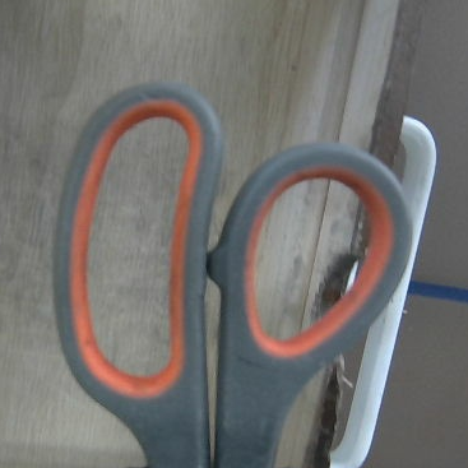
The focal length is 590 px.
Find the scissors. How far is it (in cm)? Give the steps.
Position in the image: (265, 370)
Edges: (54, 271), (318, 369)
Apparent size = √((318 − 54)² + (369 − 271)²) = 282 px
True size ≈ 6.5 cm
Depth = focal length × true size ÷ apparent size = 590 × 6.5 ÷ 282 = 13.6 cm
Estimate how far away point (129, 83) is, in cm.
23.6
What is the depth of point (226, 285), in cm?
13.5
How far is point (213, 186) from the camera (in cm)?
13.5
